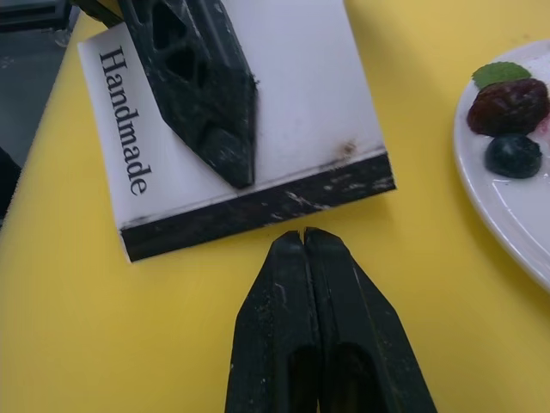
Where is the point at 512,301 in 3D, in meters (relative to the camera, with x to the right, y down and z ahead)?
(0.065, 0.027, 0.090)

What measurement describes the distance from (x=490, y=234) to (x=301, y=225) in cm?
5.6

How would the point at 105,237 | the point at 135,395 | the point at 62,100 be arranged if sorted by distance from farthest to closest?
the point at 62,100, the point at 105,237, the point at 135,395

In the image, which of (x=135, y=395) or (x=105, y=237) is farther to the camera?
(x=105, y=237)

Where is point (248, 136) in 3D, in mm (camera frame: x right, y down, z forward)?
(-8, -19, 94)

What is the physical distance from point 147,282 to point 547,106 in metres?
0.127

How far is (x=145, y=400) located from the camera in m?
0.081

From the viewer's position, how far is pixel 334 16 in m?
0.096

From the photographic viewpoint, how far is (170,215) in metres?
0.101

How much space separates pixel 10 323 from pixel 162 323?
0.044 meters

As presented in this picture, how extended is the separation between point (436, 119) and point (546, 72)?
3.7 centimetres

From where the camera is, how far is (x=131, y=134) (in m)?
0.106

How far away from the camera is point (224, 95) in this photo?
0.091 meters

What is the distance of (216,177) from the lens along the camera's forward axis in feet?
0.325

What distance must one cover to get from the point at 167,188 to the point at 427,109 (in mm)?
98

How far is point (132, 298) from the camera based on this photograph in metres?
0.094

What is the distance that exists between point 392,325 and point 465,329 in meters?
0.037

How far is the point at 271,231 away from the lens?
102mm

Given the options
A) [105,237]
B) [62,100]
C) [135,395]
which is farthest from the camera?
[62,100]

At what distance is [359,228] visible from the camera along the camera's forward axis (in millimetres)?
101

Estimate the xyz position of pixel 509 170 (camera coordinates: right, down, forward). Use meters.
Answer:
(0.067, -0.009, 0.094)
